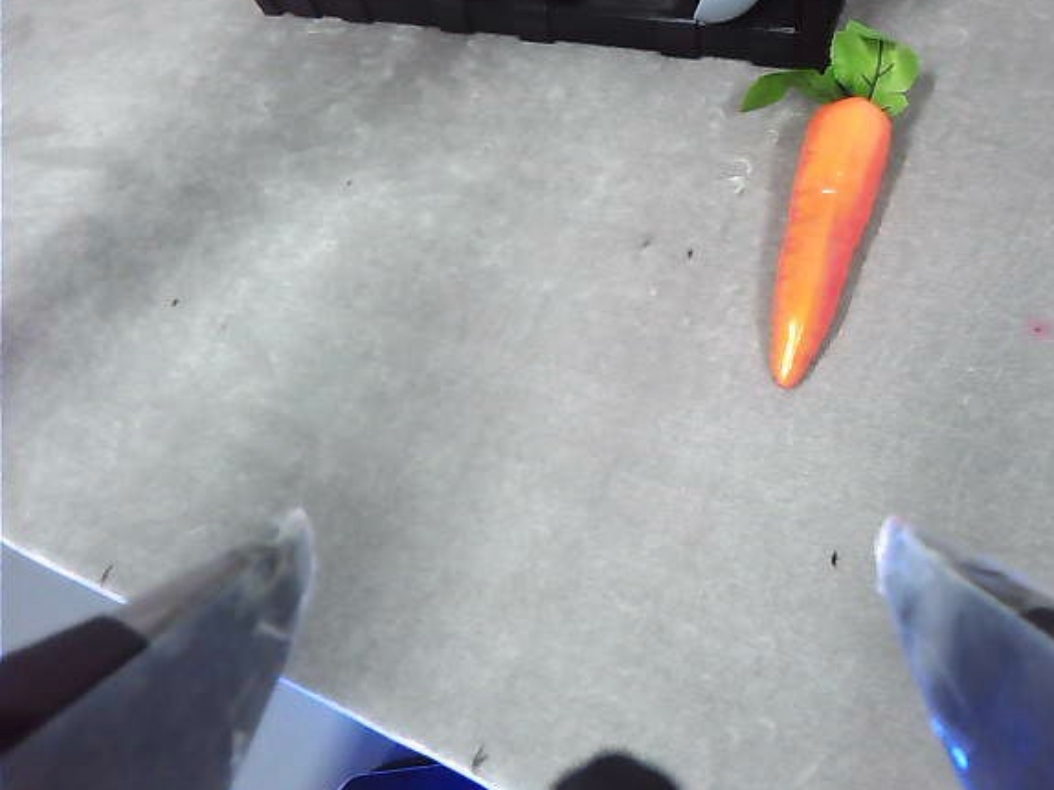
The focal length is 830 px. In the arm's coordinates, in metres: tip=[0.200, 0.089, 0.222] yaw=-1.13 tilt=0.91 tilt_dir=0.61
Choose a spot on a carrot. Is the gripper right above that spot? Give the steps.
Carrot: at (830, 226)
Where the gripper would land: (710, 726)
Gap right in the picture ≈ 0.067 m
Gap up in the picture ≈ 0.199 m
Picture right, in the arm's axes = (cos(yaw), sin(yaw)) = (cos(-1.13), sin(-1.13)) = (0.427, -0.904)
Picture up, in the arm's axes = (-sin(yaw), cos(yaw)) = (0.904, 0.427)
Move = gap right × picture right + gap up × picture up = 0.067 × (0.427, -0.904) + 0.199 × (0.904, 0.427) = (0.209, 0.024) m
New position = tip + move = (0.200, 0.089) + (0.209, 0.024) = (0.409, 0.113) m
Length of the move = √(0.209² + 0.024²) = 0.210 m
Lined up (within 0.02 m)? 0.210 ≥ 0.02, so no
